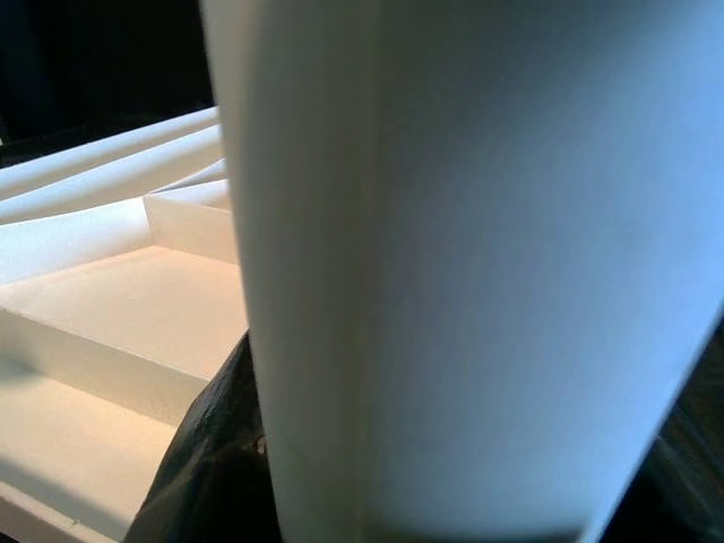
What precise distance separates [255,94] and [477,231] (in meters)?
0.028

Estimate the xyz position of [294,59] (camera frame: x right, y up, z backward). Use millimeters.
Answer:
(-7, 21, -45)

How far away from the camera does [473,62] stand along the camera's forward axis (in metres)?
0.042

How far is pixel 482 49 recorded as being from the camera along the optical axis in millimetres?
42

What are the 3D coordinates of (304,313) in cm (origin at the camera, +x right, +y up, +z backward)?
(-0.7, -0.6, -5.5)

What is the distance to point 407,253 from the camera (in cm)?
4.8

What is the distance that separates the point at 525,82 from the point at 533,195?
0.035ft

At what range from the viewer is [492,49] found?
0.136 ft

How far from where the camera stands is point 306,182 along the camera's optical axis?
4.9cm

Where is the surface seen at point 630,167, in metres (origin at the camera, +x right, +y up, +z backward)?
(0.027, 0.010, -0.046)

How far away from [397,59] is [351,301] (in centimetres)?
2.6

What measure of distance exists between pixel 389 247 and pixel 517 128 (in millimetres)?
17

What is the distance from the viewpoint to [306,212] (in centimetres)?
5.0

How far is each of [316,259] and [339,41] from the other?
0.023 metres

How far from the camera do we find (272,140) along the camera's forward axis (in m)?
0.050

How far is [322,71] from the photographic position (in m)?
0.045

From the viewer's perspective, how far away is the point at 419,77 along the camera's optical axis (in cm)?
4.3
